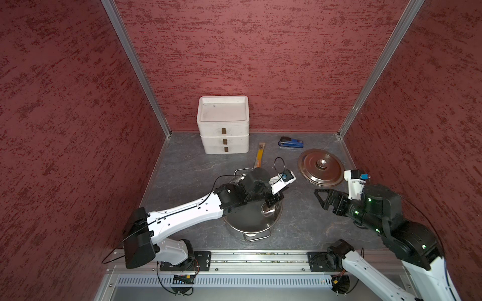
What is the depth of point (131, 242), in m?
0.437
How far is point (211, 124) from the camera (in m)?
0.930
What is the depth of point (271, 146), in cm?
116.1
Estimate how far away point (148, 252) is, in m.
0.414
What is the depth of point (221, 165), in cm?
106.6
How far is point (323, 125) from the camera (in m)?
1.231
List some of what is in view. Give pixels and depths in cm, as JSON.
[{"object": "steel pot lid", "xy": [321, 167], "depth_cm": 103.8}, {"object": "blue black stapler", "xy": [288, 142], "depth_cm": 114.9}, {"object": "white three-drawer storage box", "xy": [223, 122], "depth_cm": 93.1}]
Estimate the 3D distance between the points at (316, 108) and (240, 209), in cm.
85.2
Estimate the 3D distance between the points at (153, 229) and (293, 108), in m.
0.969
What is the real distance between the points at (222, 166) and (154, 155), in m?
0.432
